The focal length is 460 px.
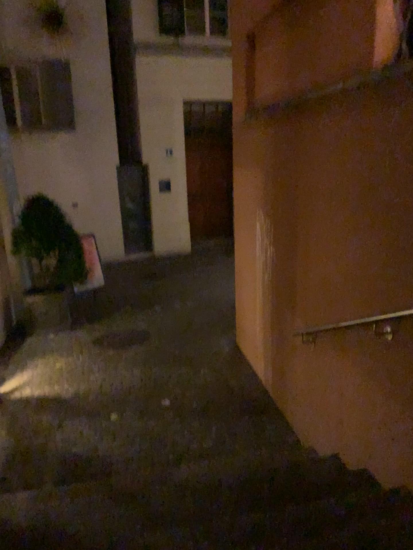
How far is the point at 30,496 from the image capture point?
2.66 metres

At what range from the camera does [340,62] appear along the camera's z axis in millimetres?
2613

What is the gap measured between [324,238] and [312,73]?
43.2 inches

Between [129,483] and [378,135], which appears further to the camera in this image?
[129,483]

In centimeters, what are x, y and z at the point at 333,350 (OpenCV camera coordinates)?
(76, 48, 273)

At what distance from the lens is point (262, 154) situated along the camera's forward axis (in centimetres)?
377

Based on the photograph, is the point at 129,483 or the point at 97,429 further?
the point at 97,429

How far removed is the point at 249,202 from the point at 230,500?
8.58 ft

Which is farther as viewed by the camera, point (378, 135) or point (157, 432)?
point (157, 432)

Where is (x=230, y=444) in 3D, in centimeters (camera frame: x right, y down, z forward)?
(18, 131, 343)

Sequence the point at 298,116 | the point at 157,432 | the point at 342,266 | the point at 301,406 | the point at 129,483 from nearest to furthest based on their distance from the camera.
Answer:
1. the point at 342,266
2. the point at 129,483
3. the point at 298,116
4. the point at 301,406
5. the point at 157,432

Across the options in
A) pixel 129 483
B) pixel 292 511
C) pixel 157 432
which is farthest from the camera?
pixel 157 432

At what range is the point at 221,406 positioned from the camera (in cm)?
409

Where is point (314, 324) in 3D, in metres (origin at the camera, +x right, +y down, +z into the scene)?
(0.71, 0.36, 2.98)

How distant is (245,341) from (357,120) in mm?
2888

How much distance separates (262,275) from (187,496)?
75.7 inches

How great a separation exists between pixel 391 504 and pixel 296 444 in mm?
1412

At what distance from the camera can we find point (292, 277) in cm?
330

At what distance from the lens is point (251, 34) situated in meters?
4.14

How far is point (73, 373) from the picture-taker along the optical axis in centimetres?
477

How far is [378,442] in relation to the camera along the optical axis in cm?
228

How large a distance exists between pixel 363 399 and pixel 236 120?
294 centimetres

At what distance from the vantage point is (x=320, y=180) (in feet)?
9.00
